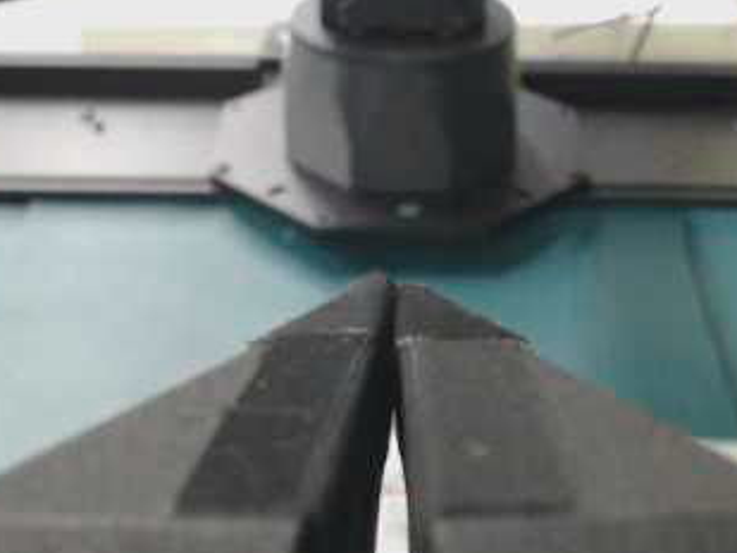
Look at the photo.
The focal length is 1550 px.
quick q: the spot at pixel <3, 427> farther from cam than the spot at pixel <156, 89>?
Answer: No
Depth reading at the spot at pixel <234, 272>?
Answer: 0.75m
What's nearer the camera in this picture, the spot at pixel <659, 389> or the spot at pixel <139, 270>?
Answer: The spot at pixel <659, 389>
